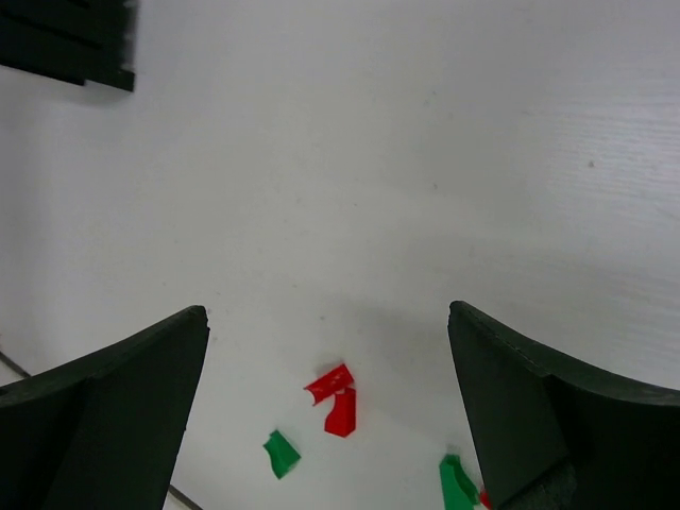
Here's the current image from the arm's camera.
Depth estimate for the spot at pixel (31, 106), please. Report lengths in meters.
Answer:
Roughly 0.550 m.
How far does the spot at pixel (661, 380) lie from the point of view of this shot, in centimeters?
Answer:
I'd estimate 21.3 cm.
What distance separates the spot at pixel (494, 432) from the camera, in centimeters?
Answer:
Maybe 10.5 cm.
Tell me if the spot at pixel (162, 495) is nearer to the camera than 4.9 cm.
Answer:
No.
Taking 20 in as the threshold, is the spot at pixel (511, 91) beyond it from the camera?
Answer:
No.
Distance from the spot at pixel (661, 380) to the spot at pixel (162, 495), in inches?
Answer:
About 9.3 in.
